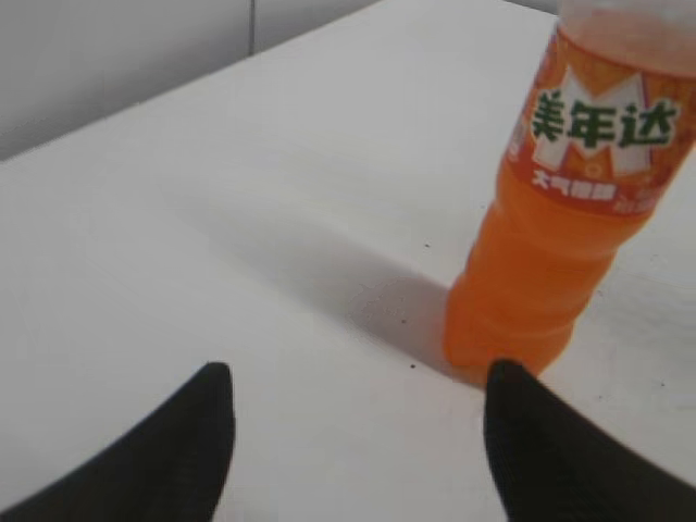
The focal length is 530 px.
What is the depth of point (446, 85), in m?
0.488
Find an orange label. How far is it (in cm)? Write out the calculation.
Location: (605, 133)
Opposite edges: (577, 208), (629, 66)
Span in the image = √((629 - 577)² + (208 - 66)²) = 151 px
Real span ≈ 5.2 cm
Depth = focal length · real span / span in the image = 530 · 5.2 / 151 = 18.3 cm
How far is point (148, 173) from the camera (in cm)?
33.7
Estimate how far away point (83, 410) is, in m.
0.216
